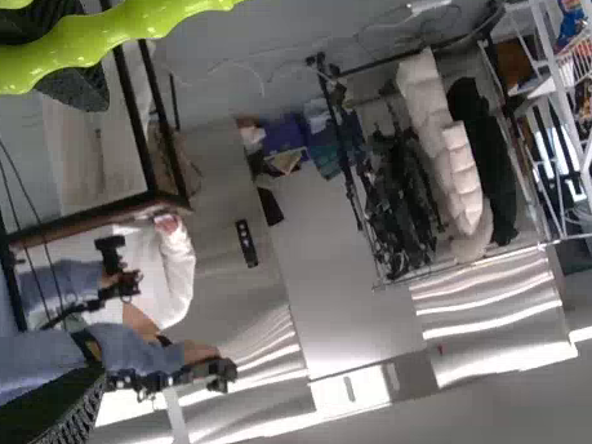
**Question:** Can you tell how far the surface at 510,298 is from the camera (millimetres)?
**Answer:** 3569 millimetres

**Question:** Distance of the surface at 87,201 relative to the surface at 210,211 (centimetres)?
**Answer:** 200.9 centimetres

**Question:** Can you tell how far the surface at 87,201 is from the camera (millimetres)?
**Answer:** 1896 millimetres

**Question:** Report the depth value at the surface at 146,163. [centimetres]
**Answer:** 169.8 centimetres

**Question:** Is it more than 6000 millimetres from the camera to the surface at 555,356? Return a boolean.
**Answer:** false

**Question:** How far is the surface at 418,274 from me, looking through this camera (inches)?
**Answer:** 137.0 inches

